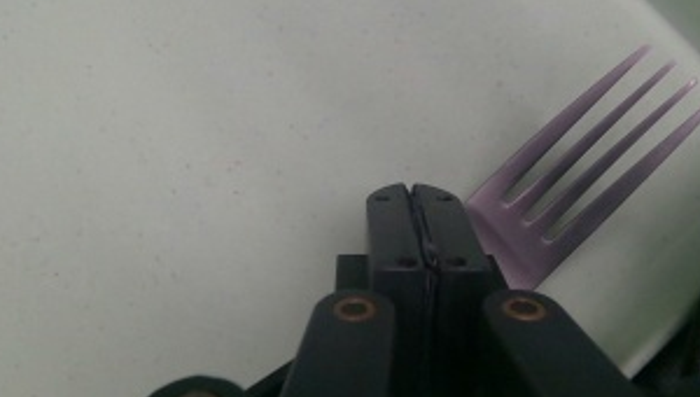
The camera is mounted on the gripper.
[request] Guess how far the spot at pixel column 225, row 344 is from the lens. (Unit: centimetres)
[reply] Maybe 11.2 centimetres.
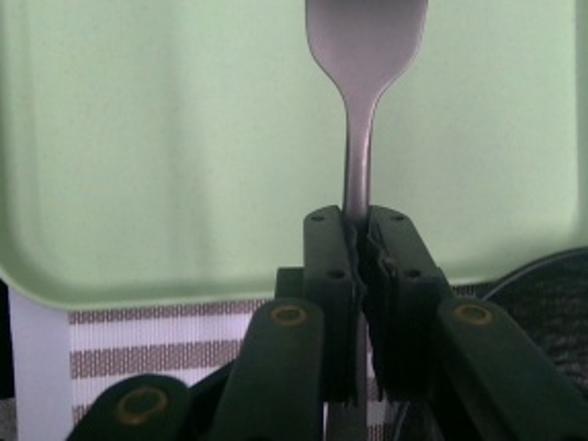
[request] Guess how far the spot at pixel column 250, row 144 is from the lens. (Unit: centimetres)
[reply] Maybe 19.3 centimetres.
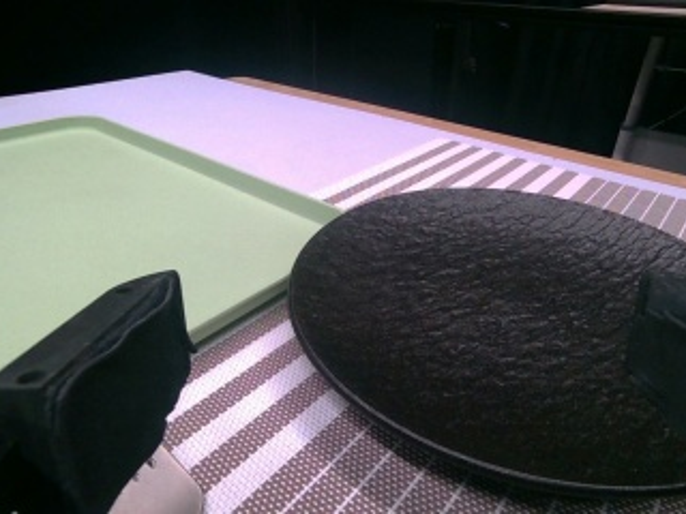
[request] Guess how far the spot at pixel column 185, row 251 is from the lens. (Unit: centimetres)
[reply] Maybe 27.6 centimetres.
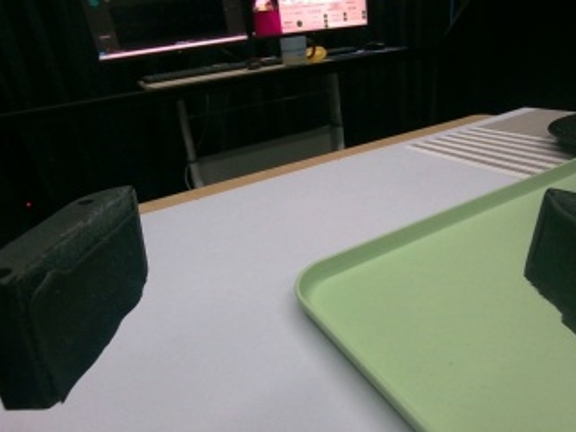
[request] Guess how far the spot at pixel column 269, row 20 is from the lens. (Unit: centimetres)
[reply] Maybe 156.4 centimetres.
